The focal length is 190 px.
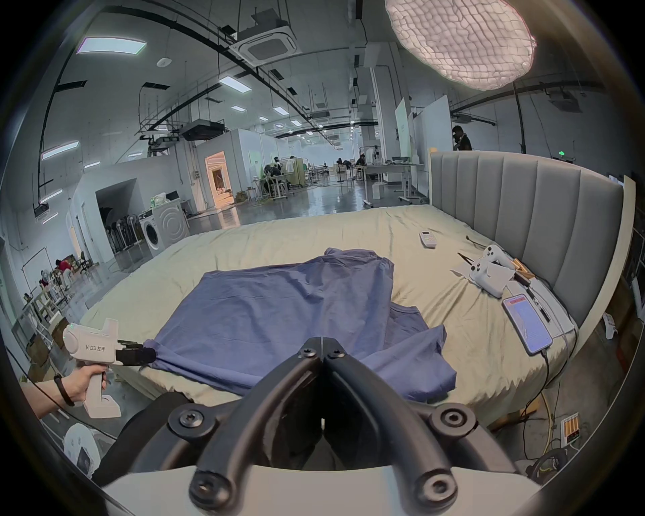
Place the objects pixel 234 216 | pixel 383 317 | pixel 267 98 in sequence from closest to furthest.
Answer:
pixel 383 317 → pixel 234 216 → pixel 267 98

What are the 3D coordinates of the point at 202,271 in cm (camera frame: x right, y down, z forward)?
(-49.4, 5.7, 68.3)

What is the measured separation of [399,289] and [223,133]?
847.4cm

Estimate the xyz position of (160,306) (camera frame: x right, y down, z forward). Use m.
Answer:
(-0.560, 0.167, 0.489)

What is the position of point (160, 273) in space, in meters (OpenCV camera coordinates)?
(-0.836, 0.080, 0.744)

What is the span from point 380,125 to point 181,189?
7.918 meters

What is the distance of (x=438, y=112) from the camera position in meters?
1.963

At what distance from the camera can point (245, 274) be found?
609 millimetres

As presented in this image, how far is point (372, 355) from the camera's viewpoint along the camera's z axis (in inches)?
10.66

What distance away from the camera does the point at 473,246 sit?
0.561 metres

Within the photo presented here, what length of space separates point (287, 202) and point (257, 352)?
5.064m

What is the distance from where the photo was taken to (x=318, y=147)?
6.791m

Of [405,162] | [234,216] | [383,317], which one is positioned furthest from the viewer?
[234,216]

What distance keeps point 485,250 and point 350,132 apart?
25.429ft

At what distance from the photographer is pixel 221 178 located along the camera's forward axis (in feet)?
22.312

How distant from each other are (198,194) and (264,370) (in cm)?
855.5

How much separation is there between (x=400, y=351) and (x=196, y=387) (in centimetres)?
37.0

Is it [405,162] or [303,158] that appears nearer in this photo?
[405,162]

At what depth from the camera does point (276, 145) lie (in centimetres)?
687.3

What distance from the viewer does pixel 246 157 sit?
637.6 cm

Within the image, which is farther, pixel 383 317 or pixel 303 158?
pixel 303 158

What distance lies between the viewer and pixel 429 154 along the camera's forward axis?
983 millimetres

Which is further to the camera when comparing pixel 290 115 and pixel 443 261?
pixel 290 115
